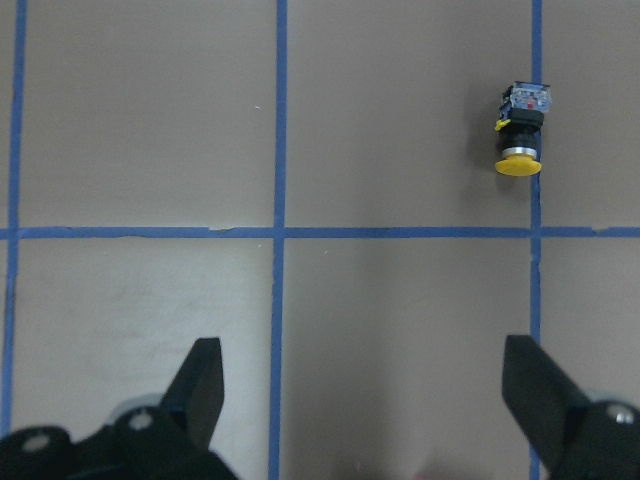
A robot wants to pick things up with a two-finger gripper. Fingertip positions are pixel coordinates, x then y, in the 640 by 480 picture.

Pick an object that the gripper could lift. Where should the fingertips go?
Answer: [[480, 126], [541, 137]]

